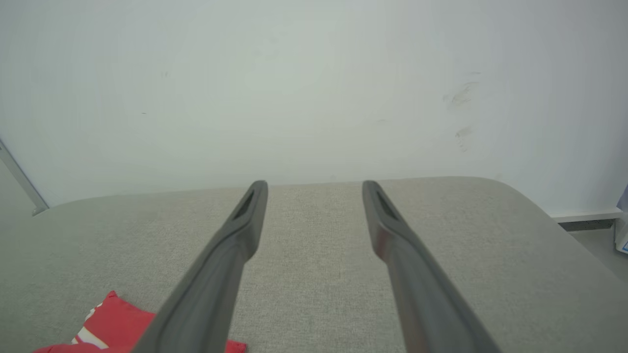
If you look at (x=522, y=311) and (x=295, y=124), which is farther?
(x=295, y=124)

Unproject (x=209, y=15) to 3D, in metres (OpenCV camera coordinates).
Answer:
(-0.240, -0.370, 0.545)

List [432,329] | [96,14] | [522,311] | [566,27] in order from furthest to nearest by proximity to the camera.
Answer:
[96,14], [566,27], [522,311], [432,329]

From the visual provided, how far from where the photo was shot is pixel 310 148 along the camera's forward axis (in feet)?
2.220

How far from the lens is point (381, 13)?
1.694 ft

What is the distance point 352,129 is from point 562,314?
0.513m

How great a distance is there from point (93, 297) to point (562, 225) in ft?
3.665

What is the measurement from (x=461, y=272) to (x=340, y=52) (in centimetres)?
50.3

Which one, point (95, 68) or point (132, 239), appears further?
point (95, 68)

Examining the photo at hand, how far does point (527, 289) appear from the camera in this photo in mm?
248

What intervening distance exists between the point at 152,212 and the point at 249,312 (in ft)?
1.131

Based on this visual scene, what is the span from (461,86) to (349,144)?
0.988ft

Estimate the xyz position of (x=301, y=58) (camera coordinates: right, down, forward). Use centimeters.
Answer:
(-2.7, -27.9, 57.2)

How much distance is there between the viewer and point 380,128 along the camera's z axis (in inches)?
24.88

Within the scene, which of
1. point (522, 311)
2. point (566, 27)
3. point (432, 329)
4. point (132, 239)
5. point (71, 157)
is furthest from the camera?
point (71, 157)

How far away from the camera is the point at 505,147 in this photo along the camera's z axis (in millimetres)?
620

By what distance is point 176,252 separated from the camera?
35.7 cm

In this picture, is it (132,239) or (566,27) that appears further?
(566,27)

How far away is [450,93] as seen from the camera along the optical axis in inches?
22.60

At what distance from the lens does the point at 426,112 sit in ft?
1.971

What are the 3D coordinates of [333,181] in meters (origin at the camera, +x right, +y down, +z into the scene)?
(0.063, 0.020, 0.717)

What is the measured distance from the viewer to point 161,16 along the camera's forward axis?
553mm

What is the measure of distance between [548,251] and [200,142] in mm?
770
